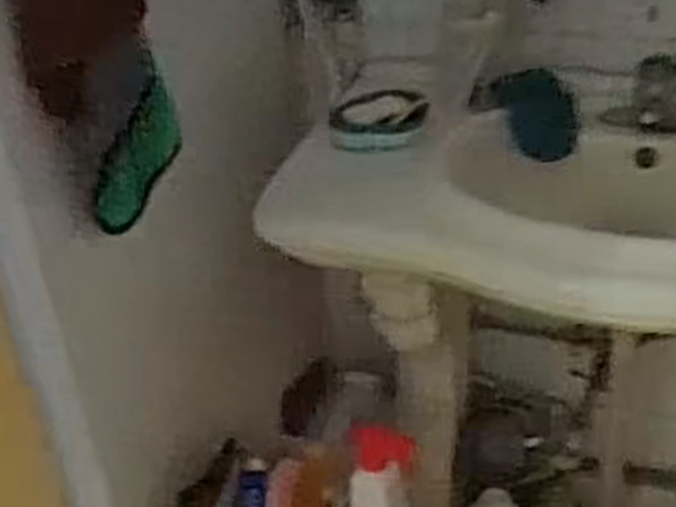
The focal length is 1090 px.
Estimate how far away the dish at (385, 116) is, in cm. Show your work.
Opposite edges: (327, 123), (429, 113)
True span ~ 12.0 cm
Apparent span = sqrt((429 - 327)**2 + (123 - 113)**2) = 102 px
Depth = focal length * true span / apparent span = 1090 * 12.0 / 102 = 128.2 cm
